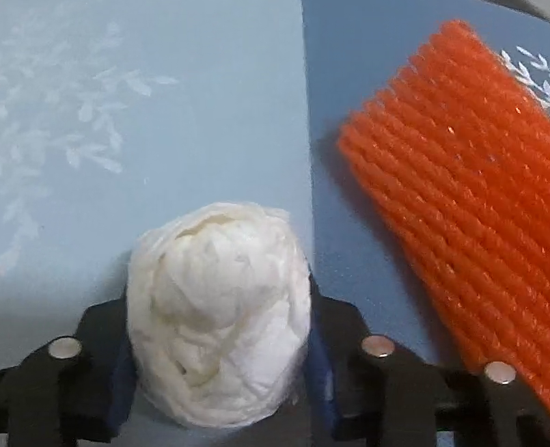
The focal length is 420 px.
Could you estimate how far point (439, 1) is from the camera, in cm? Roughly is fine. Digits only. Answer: 25
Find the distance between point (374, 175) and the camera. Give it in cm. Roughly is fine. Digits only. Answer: 14
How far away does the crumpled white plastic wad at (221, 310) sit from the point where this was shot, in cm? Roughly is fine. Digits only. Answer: 9
